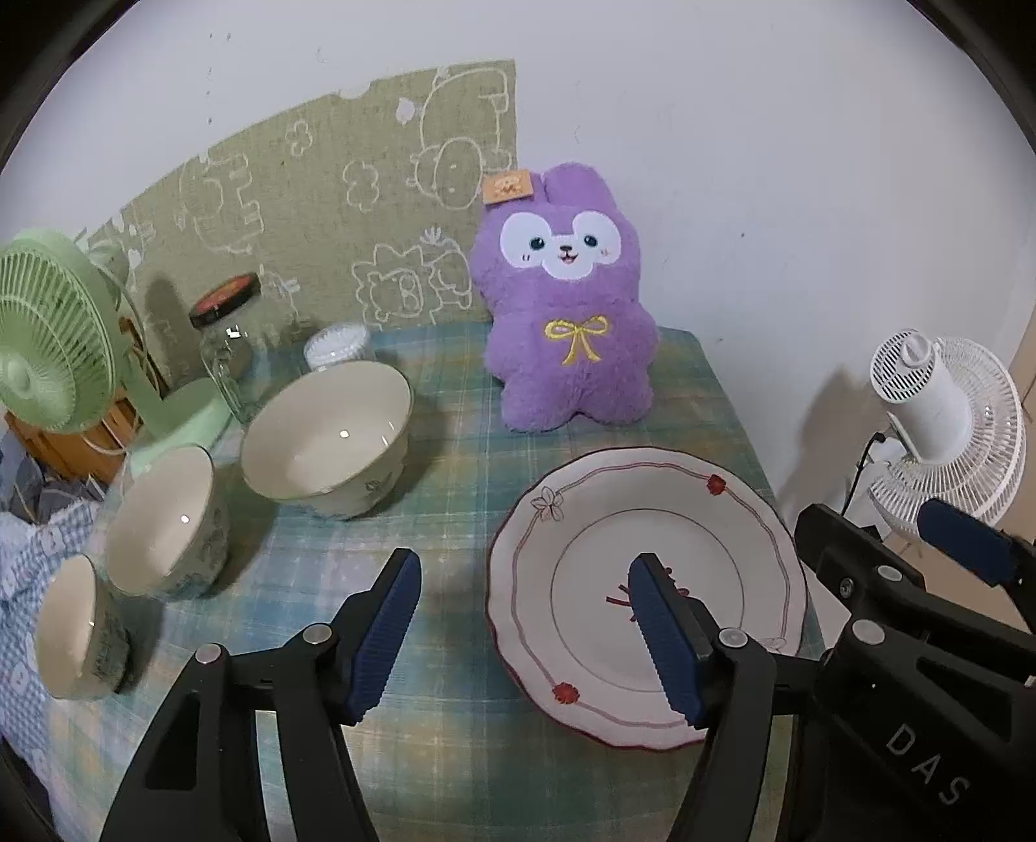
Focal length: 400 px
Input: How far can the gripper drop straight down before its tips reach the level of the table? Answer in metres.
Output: ~0.097m
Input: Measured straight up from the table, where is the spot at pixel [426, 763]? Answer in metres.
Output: ~0.000m
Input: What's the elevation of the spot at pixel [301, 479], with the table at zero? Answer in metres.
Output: ~0.024m
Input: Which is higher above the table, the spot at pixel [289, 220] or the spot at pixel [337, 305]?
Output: The spot at pixel [289, 220]
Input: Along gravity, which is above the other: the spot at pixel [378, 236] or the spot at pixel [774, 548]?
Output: The spot at pixel [378, 236]
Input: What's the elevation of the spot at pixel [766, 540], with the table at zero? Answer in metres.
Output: ~0.026m
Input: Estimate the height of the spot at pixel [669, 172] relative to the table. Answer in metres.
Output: ~0.170m
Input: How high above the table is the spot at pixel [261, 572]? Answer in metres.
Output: ~0.000m
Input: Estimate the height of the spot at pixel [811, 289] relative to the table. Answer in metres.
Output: ~0.061m
